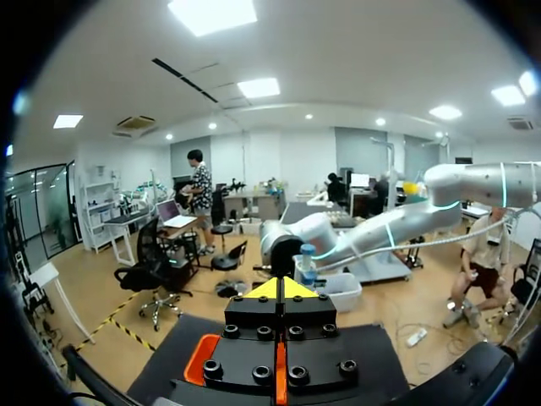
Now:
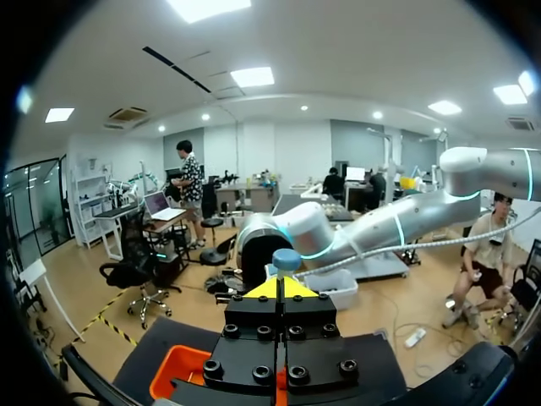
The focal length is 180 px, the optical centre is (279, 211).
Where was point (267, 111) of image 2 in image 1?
[273, 120]
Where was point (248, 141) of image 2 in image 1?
[254, 149]
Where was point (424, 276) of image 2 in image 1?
[426, 278]
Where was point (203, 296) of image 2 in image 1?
[214, 300]
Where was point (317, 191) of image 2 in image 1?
[322, 198]
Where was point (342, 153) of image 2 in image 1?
[347, 160]
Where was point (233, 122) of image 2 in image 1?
[240, 131]
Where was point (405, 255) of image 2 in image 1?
[408, 258]
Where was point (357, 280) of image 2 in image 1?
[361, 283]
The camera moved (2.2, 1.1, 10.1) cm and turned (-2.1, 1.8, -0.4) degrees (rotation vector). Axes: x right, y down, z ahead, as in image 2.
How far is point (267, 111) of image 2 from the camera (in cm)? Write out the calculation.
Same point in image 1: (273, 120)
Lens distortion: too large to triangulate
Depth by eye: about 379.3 cm
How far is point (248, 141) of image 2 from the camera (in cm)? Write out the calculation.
Same point in image 1: (254, 149)
Lens distortion: small
With the camera's turn undone = (254, 149) rotated by (2.1, -1.8, 0.4) degrees = (248, 141)
Disparity in x = 248 - 248 = 0 px, too small to triangulate
Depth by eye: about 463.4 cm
